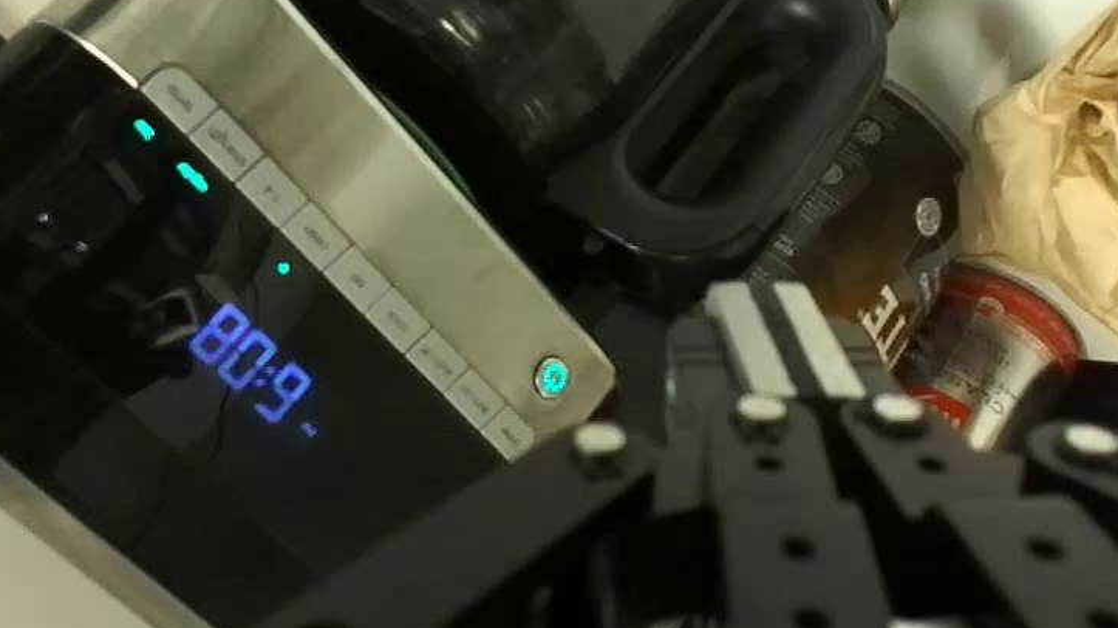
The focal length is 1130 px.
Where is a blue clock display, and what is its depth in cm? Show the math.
Position in the image: (234, 345)
Edge pixels: (207, 323), (294, 405)
Size in the image = sqrt((294 - 207)^2 + (405 - 323)^2) = 120 px
Physical size ≈ 3.2 cm
Distance = focal length * physical size / size in the image = 1130 * 3.2 / 120 = 30.1 cm
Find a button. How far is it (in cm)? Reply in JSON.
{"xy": [172, 87], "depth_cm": 28.7}
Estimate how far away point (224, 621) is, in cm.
31.1
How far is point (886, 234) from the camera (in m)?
0.49
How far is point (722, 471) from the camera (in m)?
0.12
